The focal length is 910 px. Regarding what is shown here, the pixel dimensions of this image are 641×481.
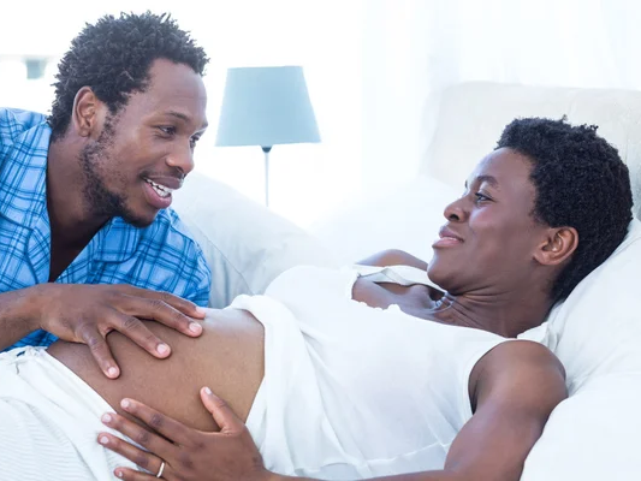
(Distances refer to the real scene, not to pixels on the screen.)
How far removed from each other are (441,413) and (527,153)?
19.9 inches

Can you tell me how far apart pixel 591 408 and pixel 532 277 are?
457 millimetres

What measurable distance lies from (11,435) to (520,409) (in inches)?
26.4

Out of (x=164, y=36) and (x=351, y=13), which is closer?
(x=164, y=36)

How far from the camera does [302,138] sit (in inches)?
125

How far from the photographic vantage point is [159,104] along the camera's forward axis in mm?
1761

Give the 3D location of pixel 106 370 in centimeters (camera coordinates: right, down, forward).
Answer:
(-31, 19, 133)

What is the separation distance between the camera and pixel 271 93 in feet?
10.2

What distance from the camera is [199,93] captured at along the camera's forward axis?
178 centimetres

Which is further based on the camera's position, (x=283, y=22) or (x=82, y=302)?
(x=283, y=22)

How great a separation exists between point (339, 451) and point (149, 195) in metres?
0.69

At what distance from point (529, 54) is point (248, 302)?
4.44 feet

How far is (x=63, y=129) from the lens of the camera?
1882mm

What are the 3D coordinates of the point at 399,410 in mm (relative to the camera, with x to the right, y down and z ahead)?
(120, 257, 1378)

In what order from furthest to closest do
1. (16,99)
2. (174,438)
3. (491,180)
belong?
1. (16,99)
2. (491,180)
3. (174,438)

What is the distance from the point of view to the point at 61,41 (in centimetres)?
387

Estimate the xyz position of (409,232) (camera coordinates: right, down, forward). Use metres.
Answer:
(0.21, -0.02, 2.13)

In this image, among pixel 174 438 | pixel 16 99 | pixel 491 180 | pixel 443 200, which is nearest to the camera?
pixel 174 438

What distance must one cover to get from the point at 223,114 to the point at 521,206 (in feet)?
5.89

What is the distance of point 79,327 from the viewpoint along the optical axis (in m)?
1.40

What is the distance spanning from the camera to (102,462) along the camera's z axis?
48.0 inches

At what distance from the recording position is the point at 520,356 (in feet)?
4.32
